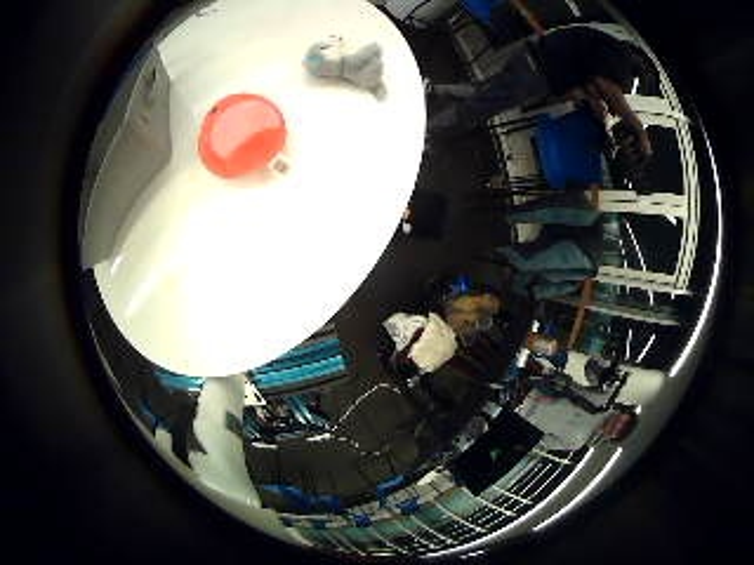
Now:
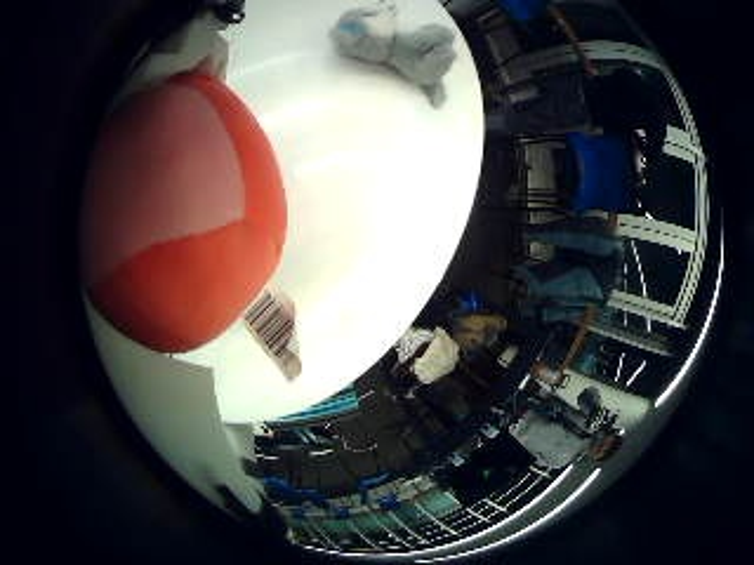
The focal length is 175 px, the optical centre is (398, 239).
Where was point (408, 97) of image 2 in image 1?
[360, 98]
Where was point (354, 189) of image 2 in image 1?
[323, 157]
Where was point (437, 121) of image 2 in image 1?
[383, 111]
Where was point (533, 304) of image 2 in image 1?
[524, 284]
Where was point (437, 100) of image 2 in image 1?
[380, 95]
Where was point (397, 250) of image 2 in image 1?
[356, 198]
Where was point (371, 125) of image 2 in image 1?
[333, 118]
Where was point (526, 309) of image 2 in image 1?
[517, 288]
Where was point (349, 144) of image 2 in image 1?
[319, 130]
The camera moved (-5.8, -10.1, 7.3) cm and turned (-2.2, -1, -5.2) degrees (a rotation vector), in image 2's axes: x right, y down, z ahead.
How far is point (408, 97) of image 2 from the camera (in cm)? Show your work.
Same point in image 1: (360, 98)
Lens distortion: too large to triangulate
Estimated depth ≈ 19.0 cm
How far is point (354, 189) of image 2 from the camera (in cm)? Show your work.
Same point in image 1: (323, 157)
Lens distortion: too large to triangulate
Estimated depth ≈ 18.0 cm
